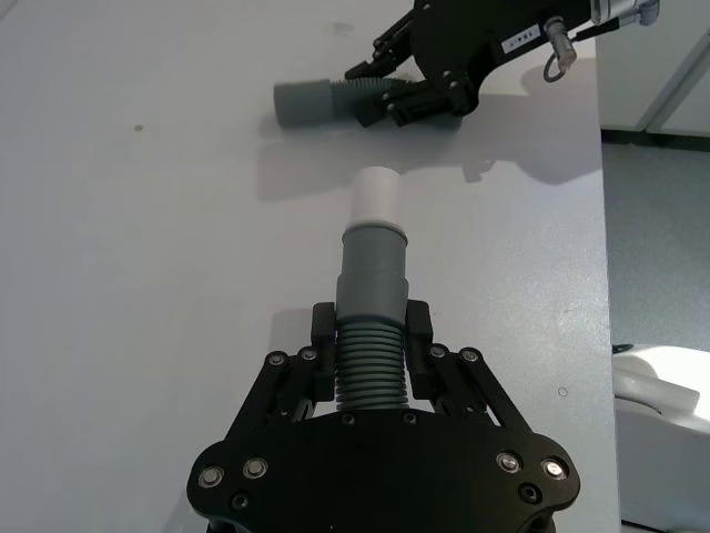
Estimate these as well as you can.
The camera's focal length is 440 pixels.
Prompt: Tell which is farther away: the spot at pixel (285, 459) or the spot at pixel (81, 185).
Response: The spot at pixel (81, 185)

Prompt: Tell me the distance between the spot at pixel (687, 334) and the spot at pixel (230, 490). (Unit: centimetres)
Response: Around 82.5 centimetres

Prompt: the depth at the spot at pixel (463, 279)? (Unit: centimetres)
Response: Around 23.8 centimetres

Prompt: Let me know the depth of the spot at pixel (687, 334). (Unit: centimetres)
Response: Around 69.6 centimetres

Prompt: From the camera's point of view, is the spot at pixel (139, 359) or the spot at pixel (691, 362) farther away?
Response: The spot at pixel (691, 362)

